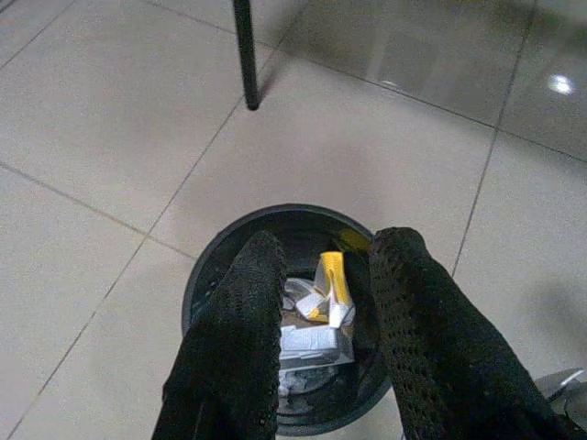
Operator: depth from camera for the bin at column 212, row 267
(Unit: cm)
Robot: ~44.9 centimeters.
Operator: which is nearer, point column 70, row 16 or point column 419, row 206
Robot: Point column 419, row 206.
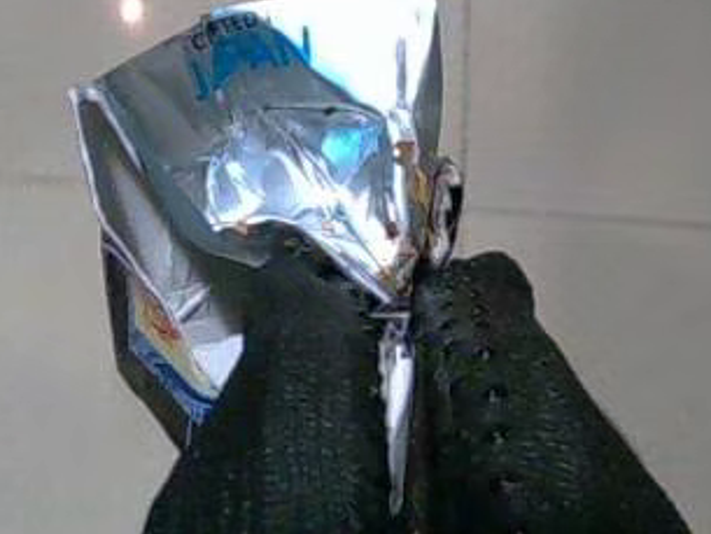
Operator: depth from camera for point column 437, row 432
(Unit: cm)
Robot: ~7.1 centimeters.
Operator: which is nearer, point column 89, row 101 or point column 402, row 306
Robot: Point column 402, row 306.
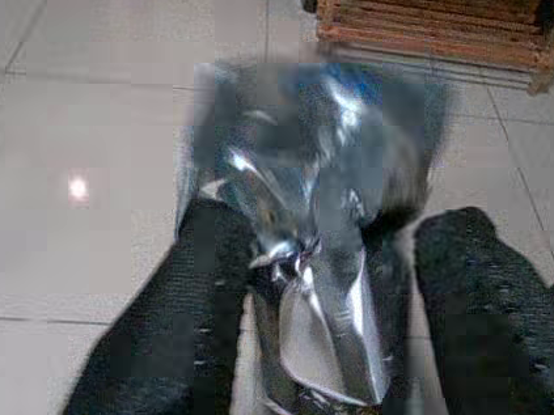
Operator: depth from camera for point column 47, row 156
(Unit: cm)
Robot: ~93.6 centimeters.
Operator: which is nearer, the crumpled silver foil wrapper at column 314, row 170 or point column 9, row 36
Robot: The crumpled silver foil wrapper at column 314, row 170.
